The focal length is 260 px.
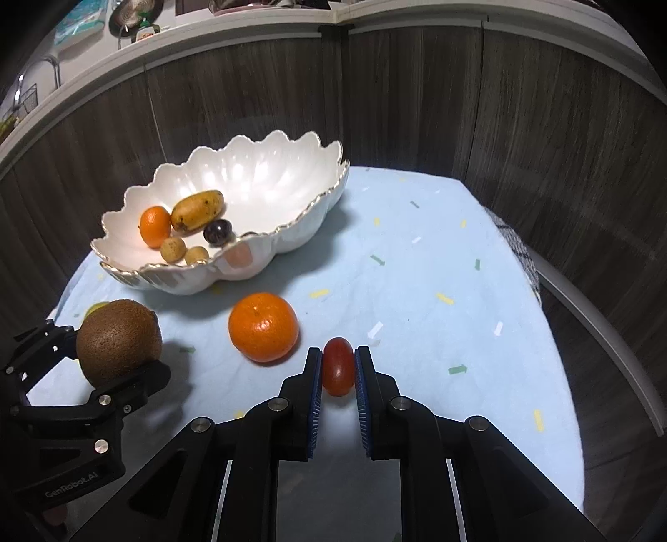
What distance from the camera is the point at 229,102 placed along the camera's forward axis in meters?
0.402

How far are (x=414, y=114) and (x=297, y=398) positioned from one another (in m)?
0.479

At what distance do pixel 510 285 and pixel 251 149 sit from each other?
35.8 centimetres

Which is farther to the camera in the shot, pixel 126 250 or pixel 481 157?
pixel 481 157

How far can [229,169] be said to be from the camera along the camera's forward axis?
0.315 m

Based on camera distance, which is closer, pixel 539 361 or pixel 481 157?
pixel 539 361

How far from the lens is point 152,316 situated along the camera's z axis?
0.120m

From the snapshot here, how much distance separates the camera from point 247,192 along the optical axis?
0.311 meters

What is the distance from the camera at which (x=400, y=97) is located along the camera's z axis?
37.4 cm

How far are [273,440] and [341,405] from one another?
84 mm

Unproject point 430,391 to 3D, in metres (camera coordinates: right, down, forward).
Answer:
(0.056, 0.062, 0.139)

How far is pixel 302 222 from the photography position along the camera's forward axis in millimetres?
168

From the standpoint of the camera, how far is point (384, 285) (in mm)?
200

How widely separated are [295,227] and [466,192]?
0.254 m

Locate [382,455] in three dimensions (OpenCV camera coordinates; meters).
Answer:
(0.013, 0.049, 0.063)

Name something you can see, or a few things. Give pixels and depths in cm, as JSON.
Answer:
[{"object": "orange", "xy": [263, 326], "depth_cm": 14.4}, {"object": "red tomato", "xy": [338, 367], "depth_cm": 11.1}]

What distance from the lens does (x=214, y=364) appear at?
6.26 inches

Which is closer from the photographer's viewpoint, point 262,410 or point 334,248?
point 262,410
